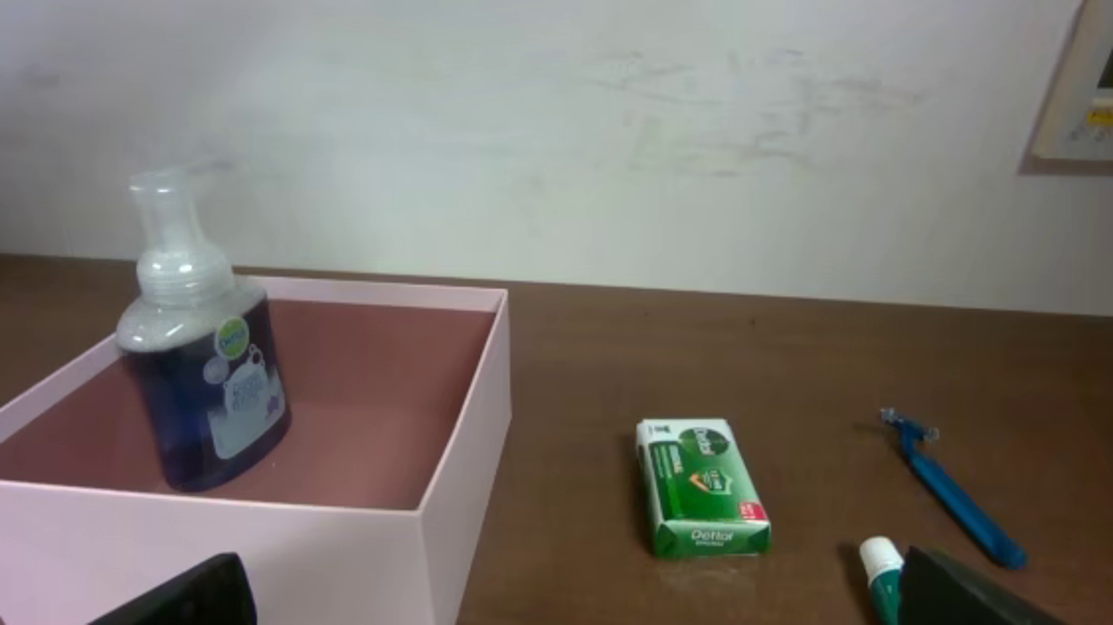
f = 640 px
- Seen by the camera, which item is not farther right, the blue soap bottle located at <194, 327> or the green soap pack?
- the blue soap bottle
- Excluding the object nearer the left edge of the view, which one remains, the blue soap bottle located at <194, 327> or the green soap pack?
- the green soap pack
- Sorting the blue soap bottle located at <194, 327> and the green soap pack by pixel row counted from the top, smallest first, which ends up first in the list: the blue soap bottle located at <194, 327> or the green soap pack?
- the blue soap bottle
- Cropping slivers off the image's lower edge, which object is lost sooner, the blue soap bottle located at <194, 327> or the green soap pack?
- the green soap pack
